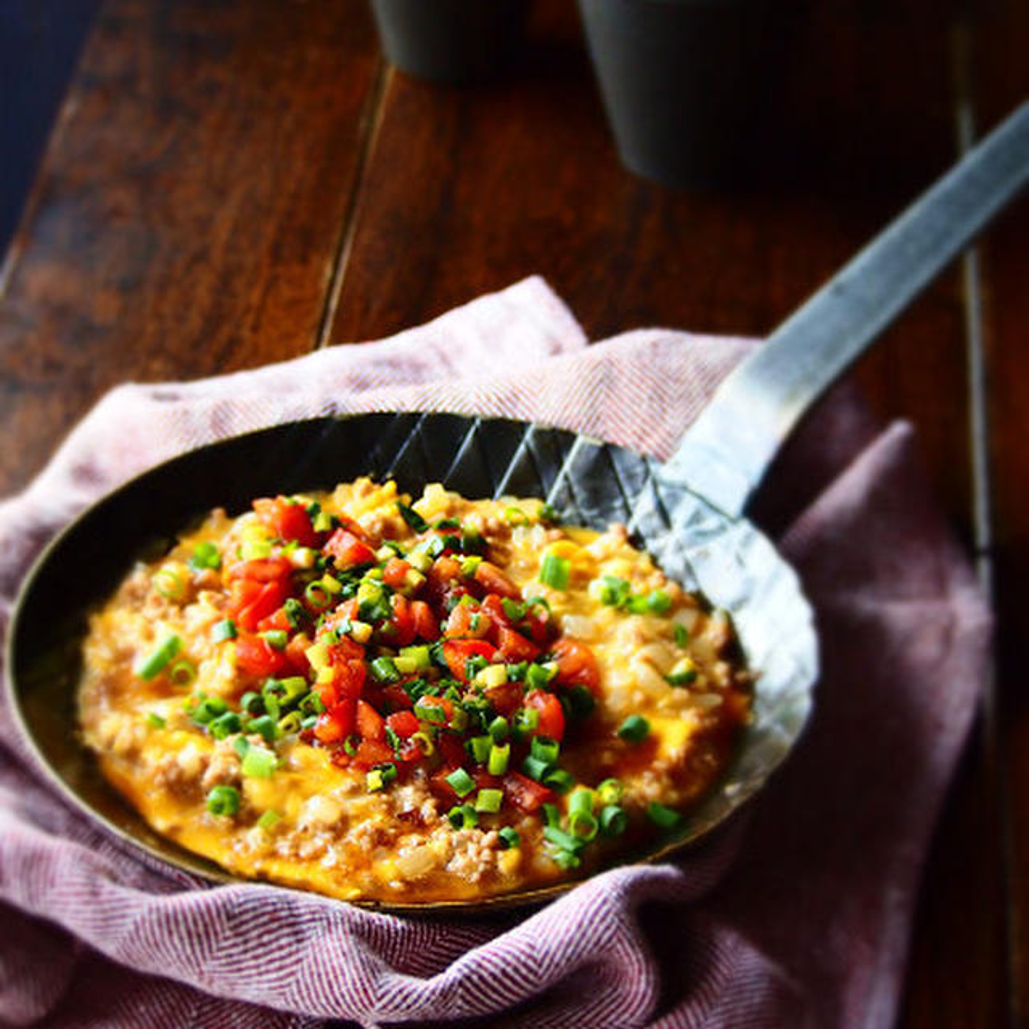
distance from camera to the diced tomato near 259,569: 26 inches
